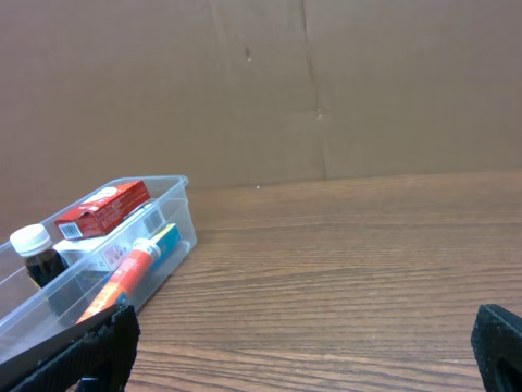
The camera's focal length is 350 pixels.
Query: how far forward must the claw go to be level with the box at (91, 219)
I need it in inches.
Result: Roughly 11 in ahead of the tips.
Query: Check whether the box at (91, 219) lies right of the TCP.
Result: no
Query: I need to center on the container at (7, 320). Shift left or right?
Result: For the container at (7, 320), it's left.
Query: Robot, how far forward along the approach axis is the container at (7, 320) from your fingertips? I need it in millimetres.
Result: Approx. 134 mm.
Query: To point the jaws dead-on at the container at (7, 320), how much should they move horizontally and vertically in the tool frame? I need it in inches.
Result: Shift 9 in to the left and 5 in down.
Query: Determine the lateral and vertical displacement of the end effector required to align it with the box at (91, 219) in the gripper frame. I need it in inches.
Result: The in-plane displacement from the gripper axis to the box at (91, 219) amounts to 10 in to the left and 5 in down.
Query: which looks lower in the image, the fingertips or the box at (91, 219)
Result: In the image, the fingertips appear lower than the box at (91, 219).
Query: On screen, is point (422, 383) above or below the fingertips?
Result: In the picture, point (422, 383) is below the fingertips.
